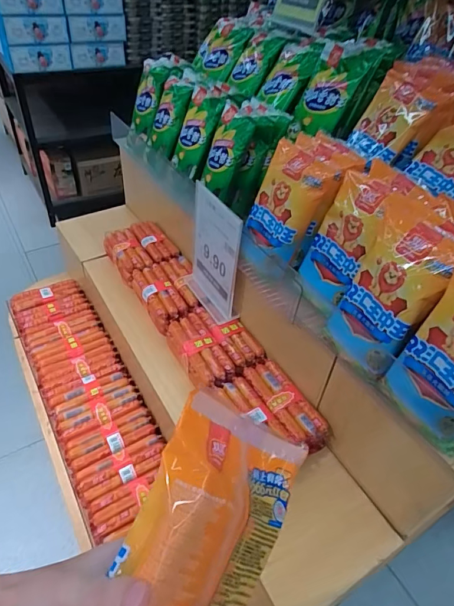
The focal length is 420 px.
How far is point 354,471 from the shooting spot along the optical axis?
64.2cm

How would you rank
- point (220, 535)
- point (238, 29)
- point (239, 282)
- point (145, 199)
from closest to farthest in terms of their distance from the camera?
point (220, 535) → point (239, 282) → point (238, 29) → point (145, 199)

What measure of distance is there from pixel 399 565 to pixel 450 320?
1402 mm

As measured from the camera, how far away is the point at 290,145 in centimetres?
63.9

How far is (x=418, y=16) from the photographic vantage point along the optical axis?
0.818m

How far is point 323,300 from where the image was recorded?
611 mm

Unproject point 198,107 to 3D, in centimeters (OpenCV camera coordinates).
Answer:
(-5.9, -40.2, 85.8)

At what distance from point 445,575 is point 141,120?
1.749m

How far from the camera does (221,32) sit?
3.332 feet

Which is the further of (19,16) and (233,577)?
(19,16)

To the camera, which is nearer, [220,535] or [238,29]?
[220,535]

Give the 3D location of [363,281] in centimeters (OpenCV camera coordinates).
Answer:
(17.6, -2.8, 53.7)

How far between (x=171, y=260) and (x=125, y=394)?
317 millimetres

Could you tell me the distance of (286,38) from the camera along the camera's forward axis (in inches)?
36.11

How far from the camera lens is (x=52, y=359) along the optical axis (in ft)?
3.112

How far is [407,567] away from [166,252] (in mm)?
1380

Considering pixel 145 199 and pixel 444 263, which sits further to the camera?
pixel 145 199

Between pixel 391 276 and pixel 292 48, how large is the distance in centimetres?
63.9

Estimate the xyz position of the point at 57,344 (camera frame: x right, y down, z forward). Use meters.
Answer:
(-0.403, 0.097, 0.987)

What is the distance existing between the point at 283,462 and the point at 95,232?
3.385 ft

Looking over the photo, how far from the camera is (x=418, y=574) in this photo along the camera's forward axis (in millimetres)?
1439

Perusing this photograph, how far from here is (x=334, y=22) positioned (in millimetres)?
905

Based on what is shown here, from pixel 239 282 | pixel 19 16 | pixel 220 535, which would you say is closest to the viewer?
pixel 220 535
